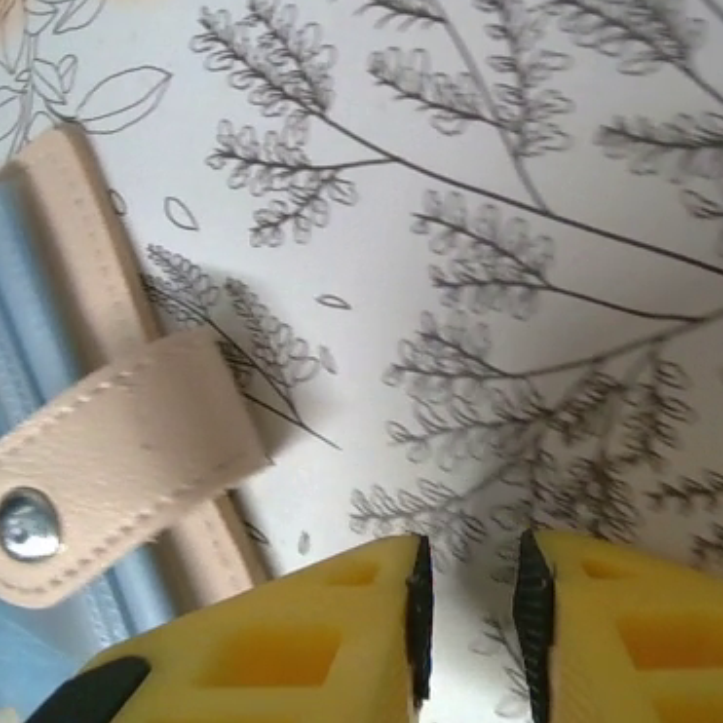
Query: In the image from the wrist camera, what shift lines the gripper up on the strap at (149, 439)? In centimetres, please. Roughly is fine.
Result: left: 4 cm and up: 1 cm
Query: Depth estimate for the shiny metal stud at (28, 523), please. In centimetres, please. Roughly is fine.
Result: 10 cm
Query: Please say if the shiny metal stud at (28, 523) is on the left or right of the tool.
Result: left
